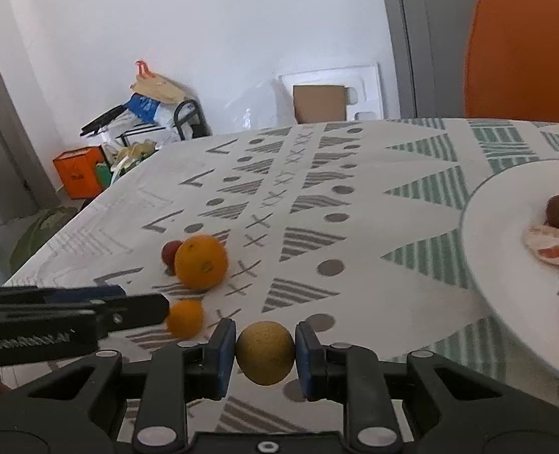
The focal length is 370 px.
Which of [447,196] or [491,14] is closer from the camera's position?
[447,196]

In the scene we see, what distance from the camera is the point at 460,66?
4.418ft

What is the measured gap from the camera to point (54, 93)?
2.11 meters

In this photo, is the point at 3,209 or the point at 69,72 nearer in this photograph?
the point at 69,72

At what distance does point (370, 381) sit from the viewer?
77 millimetres

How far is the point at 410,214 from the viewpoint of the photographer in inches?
10.91

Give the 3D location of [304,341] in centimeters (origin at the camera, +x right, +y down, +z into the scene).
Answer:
(0.8, 3.5, 11.0)

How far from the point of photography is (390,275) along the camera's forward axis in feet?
0.77

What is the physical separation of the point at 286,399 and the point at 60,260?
0.966 ft

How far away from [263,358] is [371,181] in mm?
246

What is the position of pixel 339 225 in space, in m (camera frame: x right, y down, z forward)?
(0.045, -0.001, 0.281)

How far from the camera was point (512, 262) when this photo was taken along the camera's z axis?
20.3cm

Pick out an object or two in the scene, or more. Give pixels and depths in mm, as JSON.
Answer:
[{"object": "red fruit", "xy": [170, 253], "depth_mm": 284}, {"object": "large orange", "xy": [202, 261], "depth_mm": 253}, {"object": "plate", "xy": [504, 228], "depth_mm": 216}, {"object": "yellow-green fruit", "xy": [265, 353], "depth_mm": 115}]

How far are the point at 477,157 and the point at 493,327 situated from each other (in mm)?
199

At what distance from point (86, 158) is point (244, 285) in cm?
228.7

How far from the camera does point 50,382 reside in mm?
69

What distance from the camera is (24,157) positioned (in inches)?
88.60

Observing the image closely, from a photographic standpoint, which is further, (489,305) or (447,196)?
(447,196)
